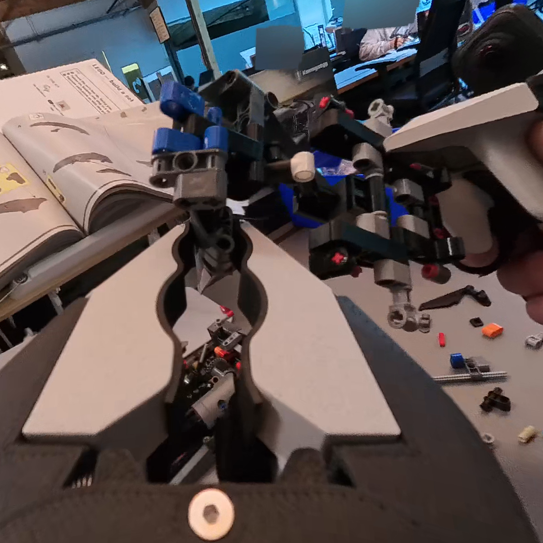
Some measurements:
* **range delta the spot at pixel 214,219 minus the spot at pixel 258,338 (cm):** 3
* **range delta the spot at pixel 452,309 minus the spot at pixel 391,270 (cm):** 27
* **the spot at pixel 241,240 observed depth (cm):** 12
* **the spot at pixel 235,196 depth (cm):** 13
* **the spot at pixel 357,225 depth value (cm):** 14
* **the spot at pixel 357,225 to the spot at pixel 241,240 straight line (cm):** 5
